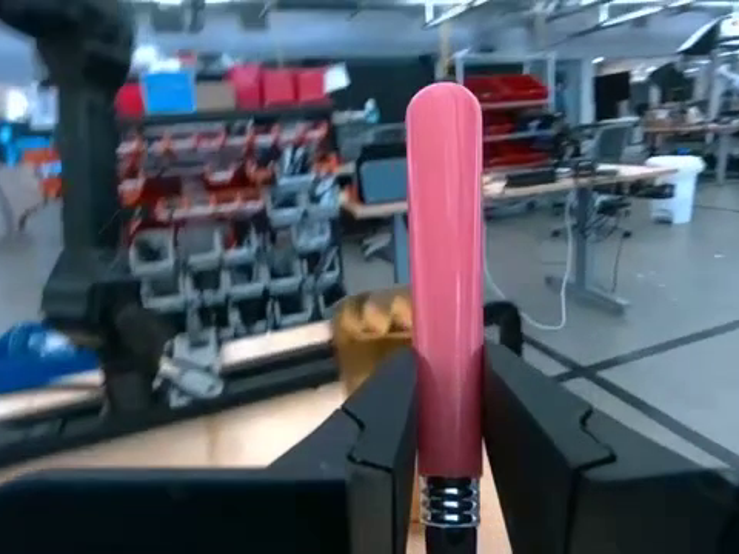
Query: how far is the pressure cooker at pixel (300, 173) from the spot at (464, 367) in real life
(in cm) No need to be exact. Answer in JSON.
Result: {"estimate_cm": null}
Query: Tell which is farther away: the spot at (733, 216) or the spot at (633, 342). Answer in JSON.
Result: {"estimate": "spot at (733, 216)"}
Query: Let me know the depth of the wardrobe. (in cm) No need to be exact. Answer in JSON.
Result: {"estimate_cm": null}
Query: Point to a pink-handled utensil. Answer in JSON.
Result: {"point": [444, 262]}
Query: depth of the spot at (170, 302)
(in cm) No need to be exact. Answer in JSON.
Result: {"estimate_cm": 206}
